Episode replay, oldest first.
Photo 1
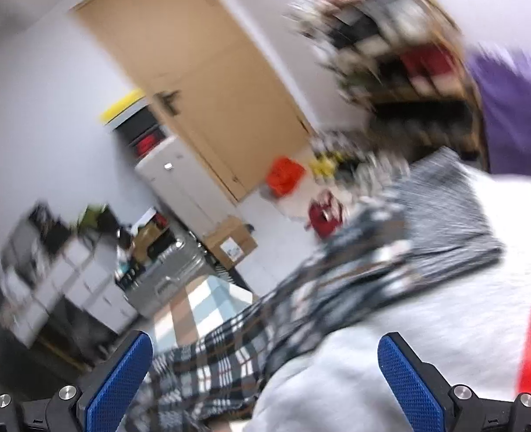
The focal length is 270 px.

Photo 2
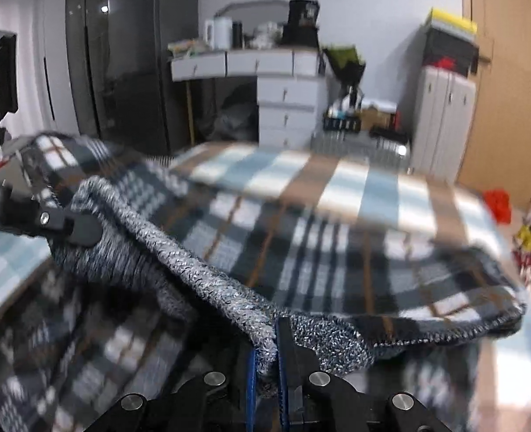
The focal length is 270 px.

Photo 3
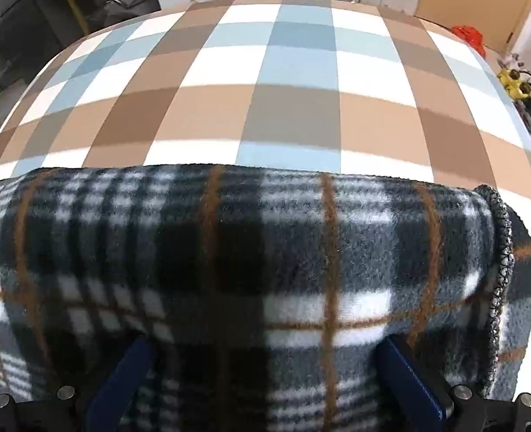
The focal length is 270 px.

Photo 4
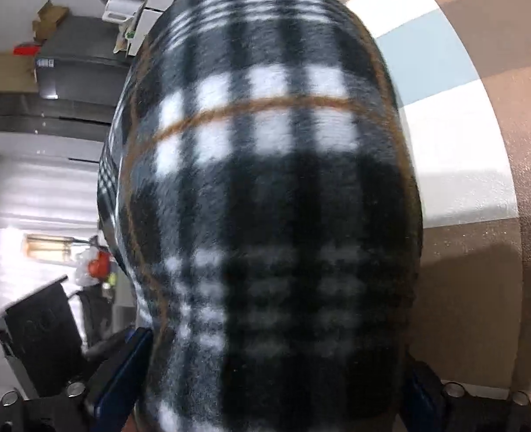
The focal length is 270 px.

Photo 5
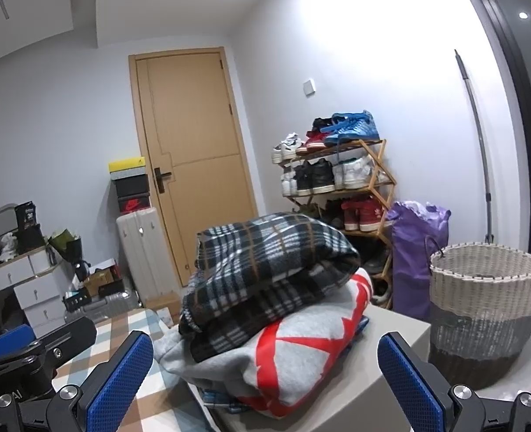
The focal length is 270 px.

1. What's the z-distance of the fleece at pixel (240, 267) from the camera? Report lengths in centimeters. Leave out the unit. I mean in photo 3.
8.3
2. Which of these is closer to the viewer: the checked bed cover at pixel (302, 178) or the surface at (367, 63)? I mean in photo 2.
checked bed cover at pixel (302, 178)
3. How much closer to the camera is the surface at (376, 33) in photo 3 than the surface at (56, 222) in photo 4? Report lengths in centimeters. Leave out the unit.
222.0
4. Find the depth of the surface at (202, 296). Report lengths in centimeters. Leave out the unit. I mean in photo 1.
58.2
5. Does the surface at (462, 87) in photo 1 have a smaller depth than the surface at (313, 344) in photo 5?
No
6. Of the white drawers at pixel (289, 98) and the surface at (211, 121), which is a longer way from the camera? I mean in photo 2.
surface at (211, 121)
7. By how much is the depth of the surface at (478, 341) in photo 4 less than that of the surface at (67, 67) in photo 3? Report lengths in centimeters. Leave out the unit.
17.0
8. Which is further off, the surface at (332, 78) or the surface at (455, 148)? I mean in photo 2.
surface at (332, 78)
